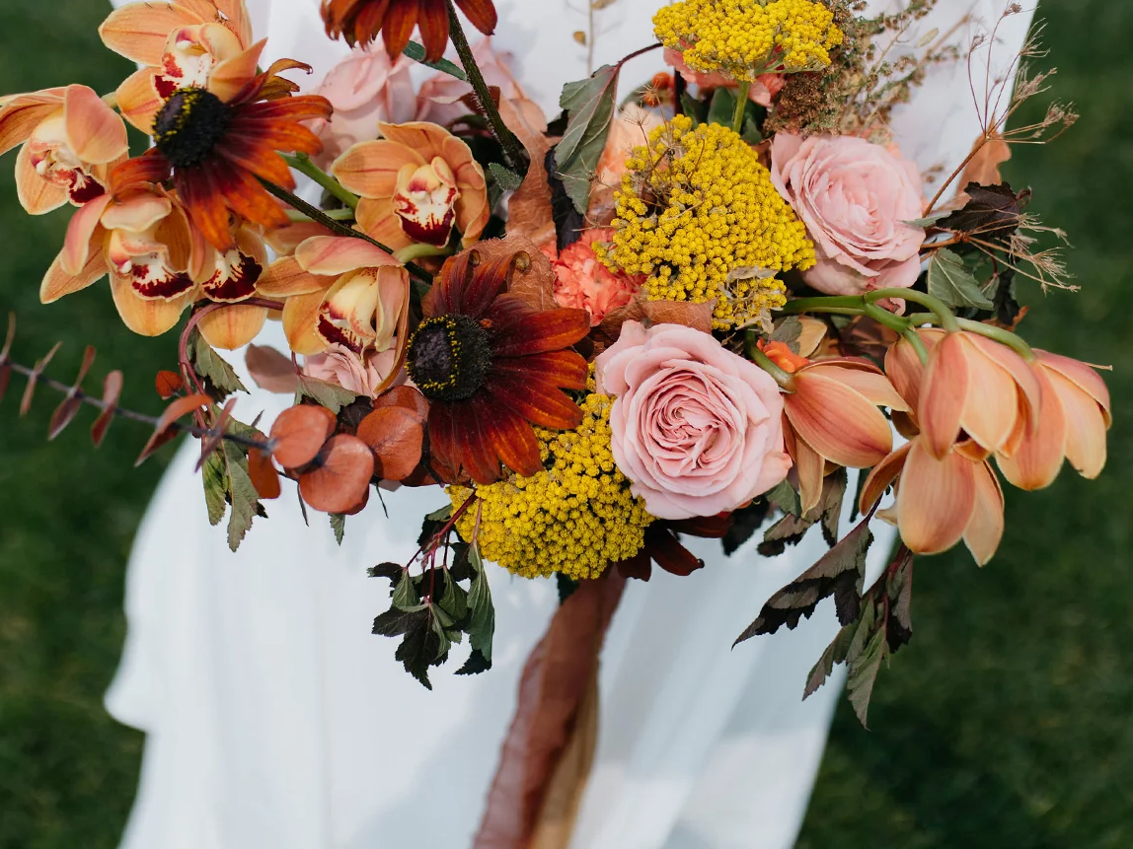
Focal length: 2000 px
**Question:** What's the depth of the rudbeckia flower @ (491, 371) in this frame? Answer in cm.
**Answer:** roughly 75.9 centimetres

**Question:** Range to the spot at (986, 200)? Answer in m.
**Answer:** roughly 0.809 metres

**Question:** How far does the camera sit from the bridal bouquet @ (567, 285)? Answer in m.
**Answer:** roughly 0.807 metres

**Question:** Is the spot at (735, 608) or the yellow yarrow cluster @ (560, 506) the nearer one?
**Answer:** the yellow yarrow cluster @ (560, 506)

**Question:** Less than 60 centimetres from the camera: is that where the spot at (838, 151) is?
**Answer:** no

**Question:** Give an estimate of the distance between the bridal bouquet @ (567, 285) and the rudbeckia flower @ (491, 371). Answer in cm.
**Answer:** roughly 6.5 centimetres

